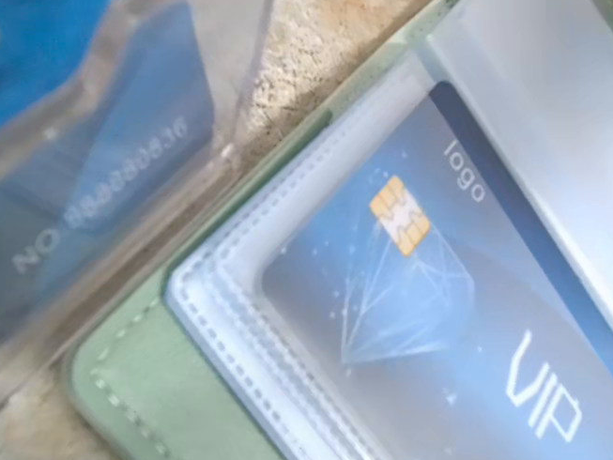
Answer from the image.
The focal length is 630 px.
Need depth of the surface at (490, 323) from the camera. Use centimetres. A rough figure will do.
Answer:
11
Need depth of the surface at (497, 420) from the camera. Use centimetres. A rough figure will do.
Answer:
11
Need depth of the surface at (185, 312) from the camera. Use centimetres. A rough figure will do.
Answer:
9
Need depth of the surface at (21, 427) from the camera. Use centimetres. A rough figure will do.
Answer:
9
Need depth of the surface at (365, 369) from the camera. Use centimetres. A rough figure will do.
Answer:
10
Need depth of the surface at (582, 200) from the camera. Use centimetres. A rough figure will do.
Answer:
13
